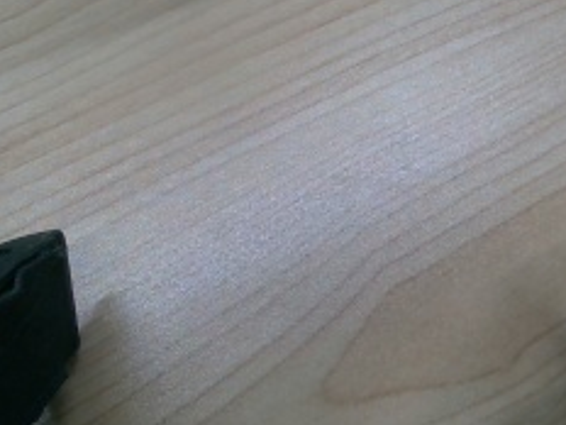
depth to the point at <96, 274> - 0.10 metres
range to the point at <537, 186> - 0.11 metres
the point at <337, 379> depth from viewpoint - 0.09 metres
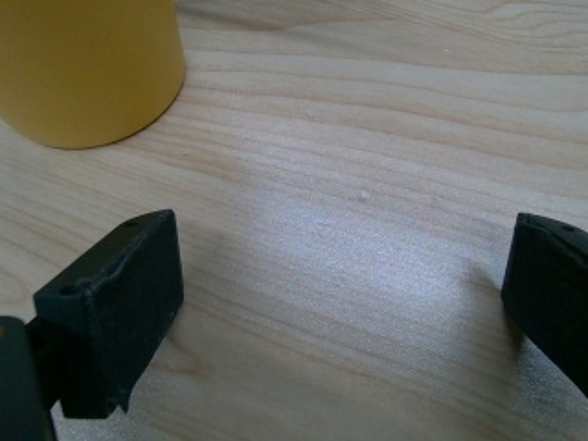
depth to the point at <550, 177> - 0.11 metres
range to the point at <61, 114> - 0.11 metres
the point at <364, 307> depth from viewpoint - 0.10 metres
